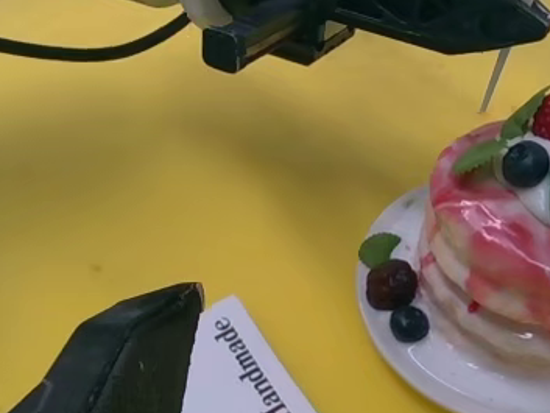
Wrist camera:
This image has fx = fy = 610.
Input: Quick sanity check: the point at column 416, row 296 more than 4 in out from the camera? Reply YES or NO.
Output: YES
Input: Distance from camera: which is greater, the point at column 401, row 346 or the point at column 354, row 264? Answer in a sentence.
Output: Comparing the point at column 354, row 264 and the point at column 401, row 346, the more distant object is the point at column 354, row 264.
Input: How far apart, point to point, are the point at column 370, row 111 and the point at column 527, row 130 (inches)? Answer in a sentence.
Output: A string stretched from the point at column 370, row 111 to the point at column 527, row 130 would measure 5.2 in.
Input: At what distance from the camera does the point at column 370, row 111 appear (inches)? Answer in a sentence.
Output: From the lens, the point at column 370, row 111 is about 12.2 in away.
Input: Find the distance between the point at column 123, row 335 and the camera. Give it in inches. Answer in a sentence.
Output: The estimated depth of the point at column 123, row 335 from the camera is 3.0 in.
